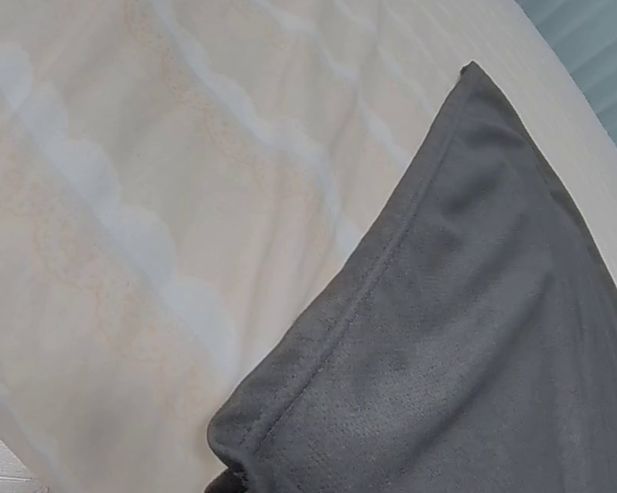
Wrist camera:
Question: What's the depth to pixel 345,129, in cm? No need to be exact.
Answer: 20

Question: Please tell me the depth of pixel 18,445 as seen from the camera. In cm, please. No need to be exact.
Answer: 11

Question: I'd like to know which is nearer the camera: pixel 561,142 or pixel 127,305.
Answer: pixel 127,305

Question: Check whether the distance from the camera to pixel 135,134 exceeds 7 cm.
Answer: yes

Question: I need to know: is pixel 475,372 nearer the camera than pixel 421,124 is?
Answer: yes

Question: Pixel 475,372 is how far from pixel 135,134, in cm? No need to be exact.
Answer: 17

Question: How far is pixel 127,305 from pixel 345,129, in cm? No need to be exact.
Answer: 14

